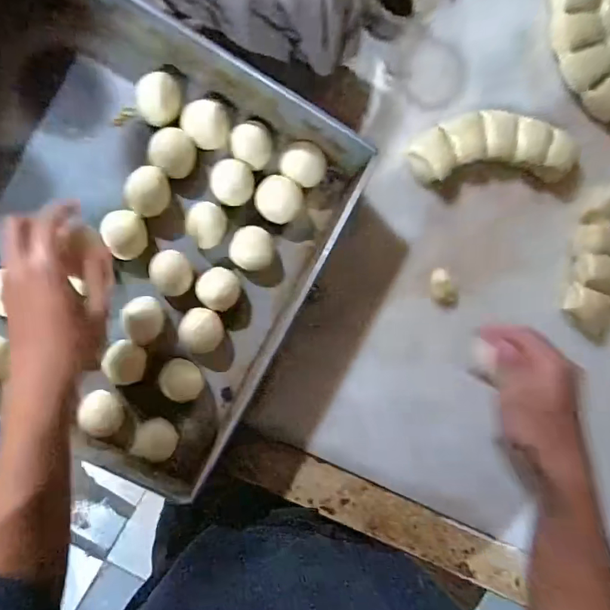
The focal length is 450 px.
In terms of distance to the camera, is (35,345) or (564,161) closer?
(35,345)

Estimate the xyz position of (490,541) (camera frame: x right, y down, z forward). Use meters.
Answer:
(0.231, 0.302, 0.564)

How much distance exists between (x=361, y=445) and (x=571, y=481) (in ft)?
0.79

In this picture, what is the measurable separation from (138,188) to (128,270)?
8.7 centimetres

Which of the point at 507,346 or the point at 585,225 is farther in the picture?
the point at 585,225

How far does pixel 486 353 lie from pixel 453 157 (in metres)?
0.24

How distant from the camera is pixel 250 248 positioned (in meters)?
0.52

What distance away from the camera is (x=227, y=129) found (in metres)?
0.51

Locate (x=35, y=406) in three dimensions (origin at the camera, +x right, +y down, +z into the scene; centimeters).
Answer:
(-20.1, 7.5, 30.1)

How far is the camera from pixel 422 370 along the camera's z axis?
583mm

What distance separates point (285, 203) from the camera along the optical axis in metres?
0.52

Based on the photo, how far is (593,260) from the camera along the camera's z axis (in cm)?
60.2

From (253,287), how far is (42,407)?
0.27 meters

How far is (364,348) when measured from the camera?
598 millimetres

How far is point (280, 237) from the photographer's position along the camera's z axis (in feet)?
1.76

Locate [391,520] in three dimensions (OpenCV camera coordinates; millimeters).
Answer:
(107, 274, 549)

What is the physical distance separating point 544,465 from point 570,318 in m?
0.26

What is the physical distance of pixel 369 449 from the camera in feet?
1.92

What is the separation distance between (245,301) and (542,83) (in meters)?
0.43

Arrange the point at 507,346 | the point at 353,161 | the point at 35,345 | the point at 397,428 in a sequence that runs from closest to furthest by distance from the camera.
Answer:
the point at 35,345
the point at 507,346
the point at 353,161
the point at 397,428

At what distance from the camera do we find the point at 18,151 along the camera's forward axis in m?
0.47

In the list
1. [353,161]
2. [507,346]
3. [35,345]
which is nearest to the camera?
[35,345]

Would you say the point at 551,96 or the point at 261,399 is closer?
the point at 261,399
